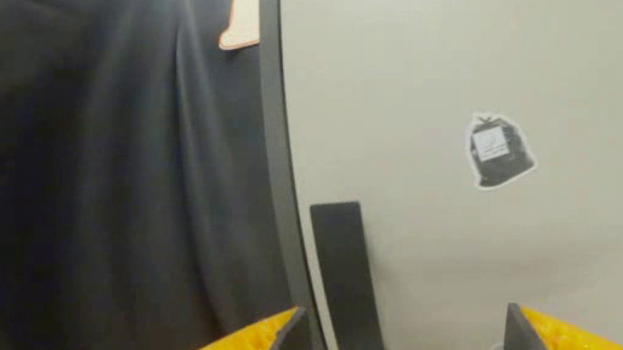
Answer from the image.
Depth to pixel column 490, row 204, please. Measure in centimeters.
~21.4 centimeters

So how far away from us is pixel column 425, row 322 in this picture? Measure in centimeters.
~23.5 centimeters

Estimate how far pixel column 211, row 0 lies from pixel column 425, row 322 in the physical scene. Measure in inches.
~39.4 inches

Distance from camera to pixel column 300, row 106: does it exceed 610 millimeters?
no

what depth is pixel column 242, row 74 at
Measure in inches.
~34.8 inches

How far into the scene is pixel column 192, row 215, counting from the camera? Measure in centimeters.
~95.0 centimeters

